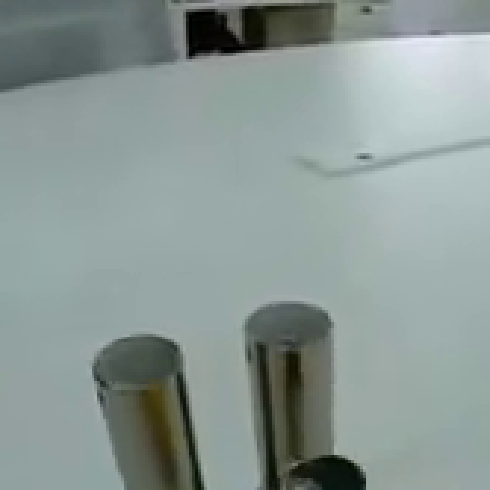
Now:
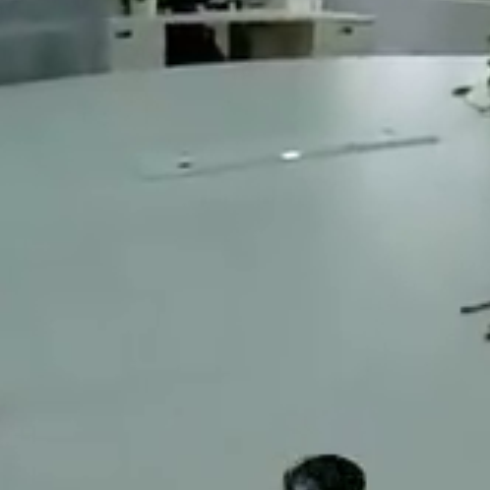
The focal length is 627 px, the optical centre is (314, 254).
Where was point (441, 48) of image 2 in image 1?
[461, 26]
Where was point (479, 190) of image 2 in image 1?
out of view
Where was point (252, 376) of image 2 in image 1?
out of view
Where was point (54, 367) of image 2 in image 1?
[416, 399]
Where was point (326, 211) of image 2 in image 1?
out of view
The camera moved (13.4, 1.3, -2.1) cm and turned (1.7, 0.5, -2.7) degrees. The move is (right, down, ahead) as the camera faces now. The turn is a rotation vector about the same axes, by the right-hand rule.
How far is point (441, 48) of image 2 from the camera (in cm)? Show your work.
Match in image 1: (461, 26)
Lens distortion: too large to triangulate
Estimated depth: about 348.5 cm
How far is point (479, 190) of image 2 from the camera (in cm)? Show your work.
Match in image 1: out of view, so can't triangulate
Estimated depth: about 45.7 cm
